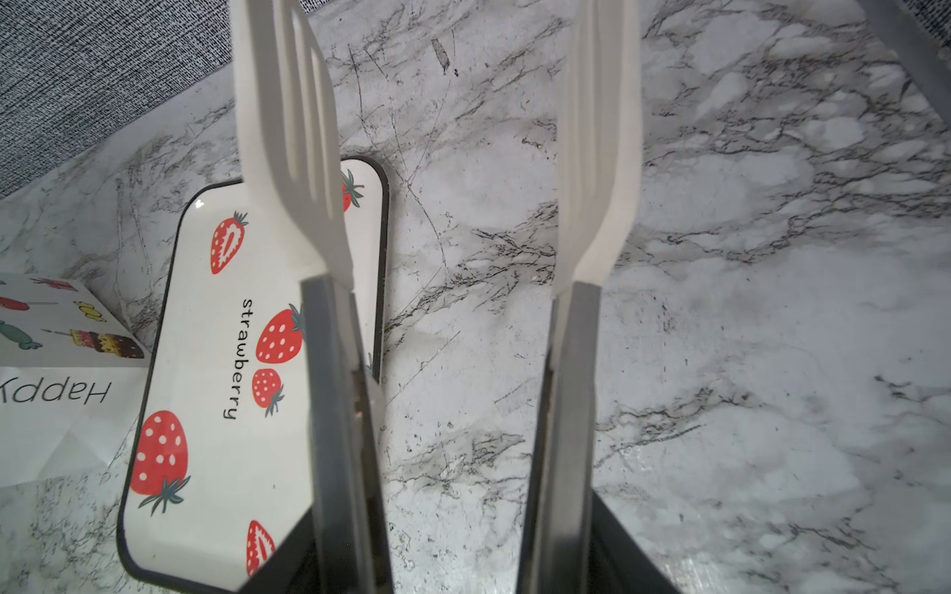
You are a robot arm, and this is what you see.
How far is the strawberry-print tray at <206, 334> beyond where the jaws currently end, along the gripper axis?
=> About 0.227 meters
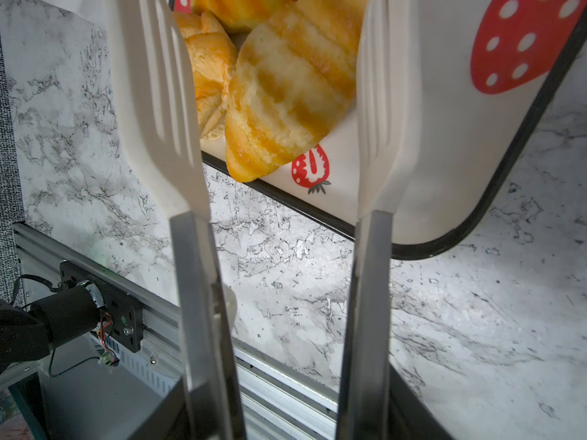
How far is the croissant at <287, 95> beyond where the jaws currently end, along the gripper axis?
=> About 0.078 meters
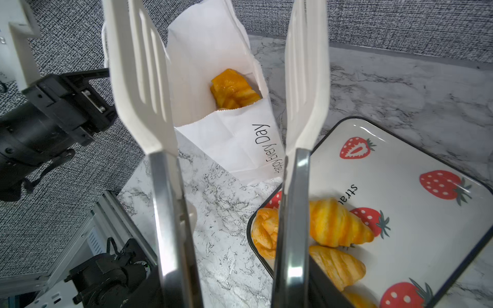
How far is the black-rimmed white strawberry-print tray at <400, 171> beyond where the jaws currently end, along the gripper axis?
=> About 0.217 meters
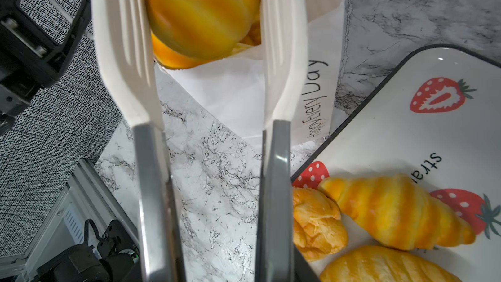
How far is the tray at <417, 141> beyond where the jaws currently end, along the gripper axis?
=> About 0.180 meters
